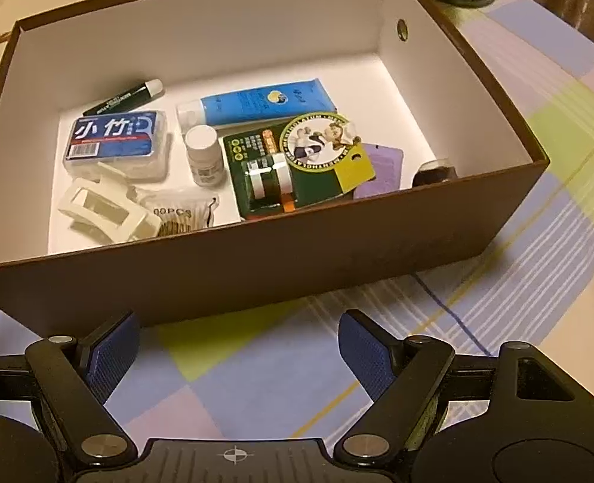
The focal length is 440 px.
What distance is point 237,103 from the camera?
0.363 metres

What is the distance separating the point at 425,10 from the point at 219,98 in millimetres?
185

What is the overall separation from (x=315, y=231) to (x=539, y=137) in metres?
0.290

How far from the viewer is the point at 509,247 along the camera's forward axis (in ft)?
1.071

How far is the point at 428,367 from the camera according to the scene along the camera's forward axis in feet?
0.274

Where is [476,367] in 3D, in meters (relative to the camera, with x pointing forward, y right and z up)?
(0.088, 0.039, -0.027)

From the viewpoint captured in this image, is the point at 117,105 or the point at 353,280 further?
the point at 117,105

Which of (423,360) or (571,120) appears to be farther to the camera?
(571,120)

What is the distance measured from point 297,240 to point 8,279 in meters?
0.152

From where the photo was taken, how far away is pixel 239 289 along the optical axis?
0.875ft

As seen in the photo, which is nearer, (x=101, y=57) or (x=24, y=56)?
(x=24, y=56)

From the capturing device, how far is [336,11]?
1.232 ft

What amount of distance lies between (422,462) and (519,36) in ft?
1.805

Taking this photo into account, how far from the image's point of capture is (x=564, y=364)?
282 mm

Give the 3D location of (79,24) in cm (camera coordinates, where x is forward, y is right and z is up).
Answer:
(31.4, -17.9, 18.2)

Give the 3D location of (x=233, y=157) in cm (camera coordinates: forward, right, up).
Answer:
(36.2, -5.2, 6.9)

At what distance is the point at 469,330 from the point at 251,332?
0.495 feet

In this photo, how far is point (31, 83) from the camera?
0.317 m

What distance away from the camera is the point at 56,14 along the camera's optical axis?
0.982ft

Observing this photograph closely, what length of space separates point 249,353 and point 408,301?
0.113 m

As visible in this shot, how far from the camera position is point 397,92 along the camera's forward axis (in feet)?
1.321

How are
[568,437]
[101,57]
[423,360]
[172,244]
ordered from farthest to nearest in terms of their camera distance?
1. [101,57]
2. [172,244]
3. [423,360]
4. [568,437]

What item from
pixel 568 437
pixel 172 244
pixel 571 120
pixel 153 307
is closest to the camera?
pixel 568 437
